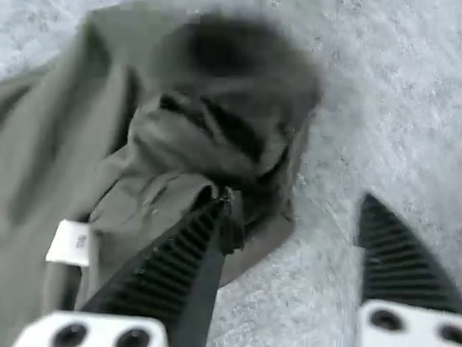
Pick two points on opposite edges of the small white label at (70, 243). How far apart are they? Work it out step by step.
True size ≈ 1.8 cm
Edge pixels: (67, 263), (74, 222)
Size in the image = sqrt((74 - 67)^2 + (263 - 222)^2) = 42 px
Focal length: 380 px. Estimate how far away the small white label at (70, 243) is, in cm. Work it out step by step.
Depth = focal length * true size / size in the image = 380 * 1.8 / 42 = 16.3 cm
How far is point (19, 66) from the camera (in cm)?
18.6
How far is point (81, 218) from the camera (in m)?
0.175
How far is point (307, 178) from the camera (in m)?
0.199
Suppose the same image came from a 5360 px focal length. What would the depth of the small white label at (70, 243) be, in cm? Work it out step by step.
Depth = focal length * true size / size in the image = 5360 * 1.8 / 42 = 229.7 cm
